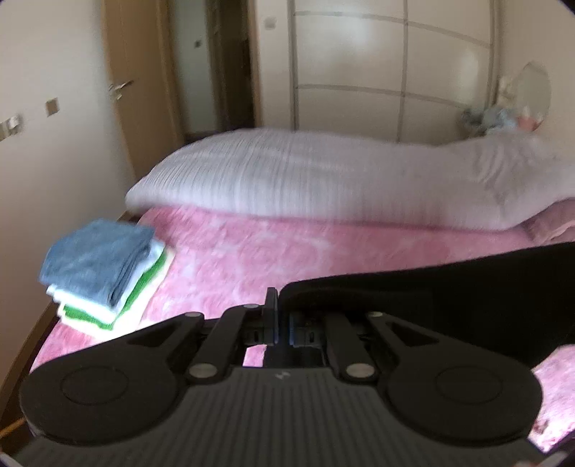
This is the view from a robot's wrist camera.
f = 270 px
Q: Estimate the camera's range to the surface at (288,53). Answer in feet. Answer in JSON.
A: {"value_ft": 5.7}
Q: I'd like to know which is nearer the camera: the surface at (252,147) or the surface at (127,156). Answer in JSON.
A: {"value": "surface at (252,147)"}
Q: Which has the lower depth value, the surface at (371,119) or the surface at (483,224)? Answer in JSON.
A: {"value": "surface at (483,224)"}
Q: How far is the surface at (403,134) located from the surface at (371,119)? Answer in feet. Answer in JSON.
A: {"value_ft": 1.0}
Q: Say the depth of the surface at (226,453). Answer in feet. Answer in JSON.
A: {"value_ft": 0.1}
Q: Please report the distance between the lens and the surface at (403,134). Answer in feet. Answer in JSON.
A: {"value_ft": 6.5}
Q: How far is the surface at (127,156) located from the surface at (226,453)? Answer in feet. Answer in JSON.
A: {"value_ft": 6.9}
